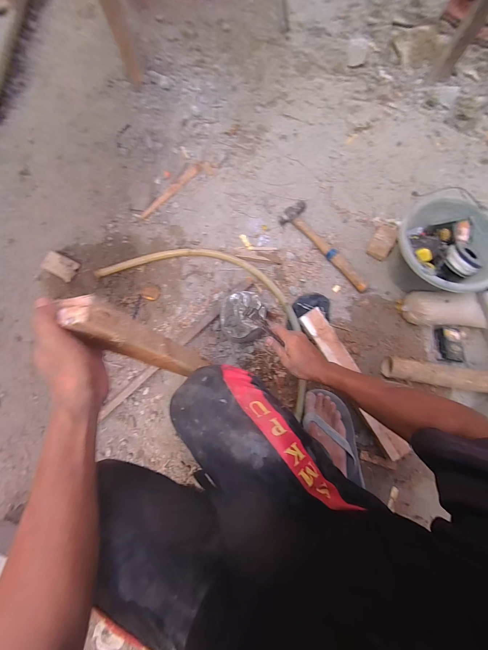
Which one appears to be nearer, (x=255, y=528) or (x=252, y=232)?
(x=255, y=528)

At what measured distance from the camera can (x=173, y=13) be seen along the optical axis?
3.303 ft

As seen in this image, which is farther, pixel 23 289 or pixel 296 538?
pixel 23 289

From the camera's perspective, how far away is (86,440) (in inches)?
11.43

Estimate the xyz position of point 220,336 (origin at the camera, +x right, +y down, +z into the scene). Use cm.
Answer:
(-6.4, 3.2, 71.3)

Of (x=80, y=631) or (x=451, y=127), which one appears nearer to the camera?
(x=80, y=631)

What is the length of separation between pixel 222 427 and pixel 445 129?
119.7cm

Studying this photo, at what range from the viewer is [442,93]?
36.28 inches

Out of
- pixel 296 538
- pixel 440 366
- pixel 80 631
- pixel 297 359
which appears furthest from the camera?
pixel 440 366

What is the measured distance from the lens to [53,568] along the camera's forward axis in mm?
240

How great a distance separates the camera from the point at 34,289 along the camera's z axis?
744mm

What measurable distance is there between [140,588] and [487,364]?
0.897 meters

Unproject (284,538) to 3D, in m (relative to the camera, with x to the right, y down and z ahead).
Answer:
(0.057, 0.298, 0.366)

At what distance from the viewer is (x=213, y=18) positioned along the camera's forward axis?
1003 mm

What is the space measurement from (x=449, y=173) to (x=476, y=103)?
1.103 ft

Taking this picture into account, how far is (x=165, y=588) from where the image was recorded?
305 millimetres

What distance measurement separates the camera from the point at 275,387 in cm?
68.5

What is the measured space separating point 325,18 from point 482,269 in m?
1.151

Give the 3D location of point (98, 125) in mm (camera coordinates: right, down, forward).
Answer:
(-482, -665, 871)

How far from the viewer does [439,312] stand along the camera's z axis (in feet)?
2.156

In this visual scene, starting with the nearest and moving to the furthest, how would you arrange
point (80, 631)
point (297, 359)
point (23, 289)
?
point (80, 631), point (297, 359), point (23, 289)

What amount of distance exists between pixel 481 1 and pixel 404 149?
1.333 ft

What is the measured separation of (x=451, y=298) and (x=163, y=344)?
710 mm
